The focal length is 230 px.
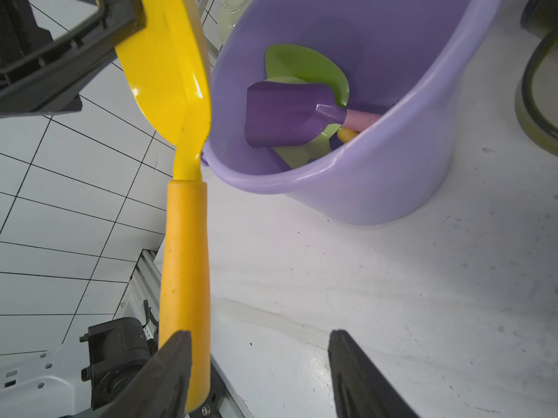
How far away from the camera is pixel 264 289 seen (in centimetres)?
33.5

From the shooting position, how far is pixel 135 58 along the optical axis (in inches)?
4.28

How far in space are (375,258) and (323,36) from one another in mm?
224

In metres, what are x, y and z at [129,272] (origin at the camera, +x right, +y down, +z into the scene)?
(-0.381, 0.150, 0.565)

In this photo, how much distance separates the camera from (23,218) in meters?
0.39

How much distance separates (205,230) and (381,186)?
0.415 feet

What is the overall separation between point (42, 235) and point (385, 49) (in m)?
0.63

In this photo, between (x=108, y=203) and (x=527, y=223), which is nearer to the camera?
(x=527, y=223)

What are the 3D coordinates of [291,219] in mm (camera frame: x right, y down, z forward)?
(16, 14, 344)

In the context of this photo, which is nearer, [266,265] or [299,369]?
[299,369]

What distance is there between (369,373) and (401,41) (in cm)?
29.4

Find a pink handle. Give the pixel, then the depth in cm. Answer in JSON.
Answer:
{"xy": [361, 121], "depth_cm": 24.5}

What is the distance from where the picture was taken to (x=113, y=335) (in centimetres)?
28.5

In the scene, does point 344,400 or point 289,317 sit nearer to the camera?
point 344,400

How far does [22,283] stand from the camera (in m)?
0.41

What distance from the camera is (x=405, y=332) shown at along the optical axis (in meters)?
0.23

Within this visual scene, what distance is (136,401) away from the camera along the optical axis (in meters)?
0.06

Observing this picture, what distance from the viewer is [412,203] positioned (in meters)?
0.23
